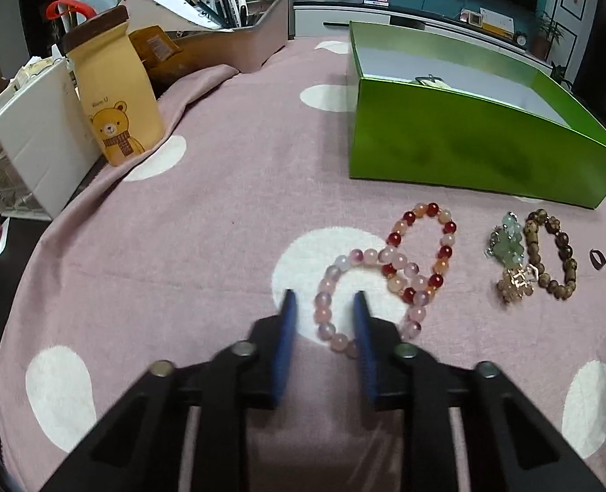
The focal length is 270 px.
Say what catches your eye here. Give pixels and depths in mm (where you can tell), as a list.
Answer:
- pale pink bead bracelet (328,303)
- green box (479,148): 141 mm
- brown bead bracelet (563,259)
- gold charm (517,283): 113 mm
- dark ring (597,258)
- yellow bear bottle (114,90): 155 mm

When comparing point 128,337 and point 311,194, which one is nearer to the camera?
point 128,337

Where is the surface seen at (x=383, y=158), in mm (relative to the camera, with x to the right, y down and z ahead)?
(51, -56, 162)

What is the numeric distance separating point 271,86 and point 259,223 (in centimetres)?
20.2

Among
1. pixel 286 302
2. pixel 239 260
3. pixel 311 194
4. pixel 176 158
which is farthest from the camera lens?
pixel 176 158

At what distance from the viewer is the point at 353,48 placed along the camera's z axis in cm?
15.5

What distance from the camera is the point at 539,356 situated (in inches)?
4.00

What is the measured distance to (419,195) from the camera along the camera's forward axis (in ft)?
0.560

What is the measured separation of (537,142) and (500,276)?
0.318 feet

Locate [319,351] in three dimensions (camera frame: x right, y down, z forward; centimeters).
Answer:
(0.7, 4.8, 11.9)

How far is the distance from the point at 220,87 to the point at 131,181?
17.2 centimetres

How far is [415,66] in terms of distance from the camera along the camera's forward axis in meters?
0.263

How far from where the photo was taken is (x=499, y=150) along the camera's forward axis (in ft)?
0.451

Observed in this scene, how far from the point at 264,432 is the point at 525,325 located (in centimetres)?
14.9

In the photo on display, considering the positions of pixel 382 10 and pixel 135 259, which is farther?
pixel 382 10

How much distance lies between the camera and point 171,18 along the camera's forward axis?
0.624 feet

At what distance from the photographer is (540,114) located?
0.228 m

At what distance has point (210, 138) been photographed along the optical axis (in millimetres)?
216
